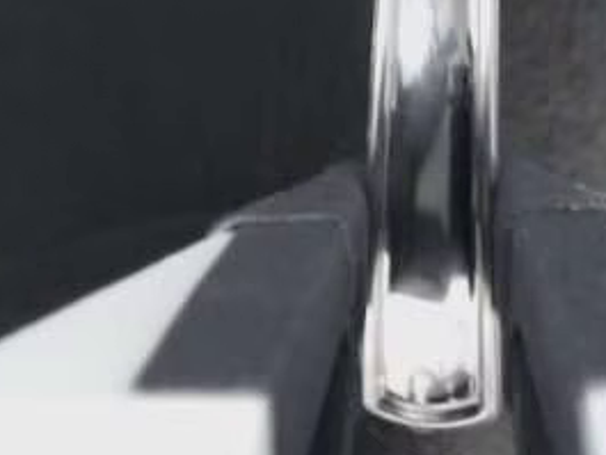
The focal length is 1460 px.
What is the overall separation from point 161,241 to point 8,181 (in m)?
0.027

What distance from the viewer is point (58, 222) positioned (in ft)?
0.804

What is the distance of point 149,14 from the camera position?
24.8 centimetres

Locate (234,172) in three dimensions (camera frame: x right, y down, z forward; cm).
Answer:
(-1.1, -0.9, 24.5)

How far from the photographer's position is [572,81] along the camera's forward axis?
0.246 metres

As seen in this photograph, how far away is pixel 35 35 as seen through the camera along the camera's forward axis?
0.812 ft

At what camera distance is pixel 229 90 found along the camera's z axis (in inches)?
9.70

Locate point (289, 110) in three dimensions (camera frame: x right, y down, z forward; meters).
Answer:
(-0.002, -0.020, 0.246)

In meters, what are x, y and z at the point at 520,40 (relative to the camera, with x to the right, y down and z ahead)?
(0.037, -0.032, 0.247)

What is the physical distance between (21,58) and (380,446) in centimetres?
8.8

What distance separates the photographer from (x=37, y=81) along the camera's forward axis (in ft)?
0.810

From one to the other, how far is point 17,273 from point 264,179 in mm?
43

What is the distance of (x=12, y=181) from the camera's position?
246 millimetres

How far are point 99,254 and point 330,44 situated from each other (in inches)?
2.04

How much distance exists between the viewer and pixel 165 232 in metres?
0.244

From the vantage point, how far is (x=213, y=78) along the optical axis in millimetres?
247
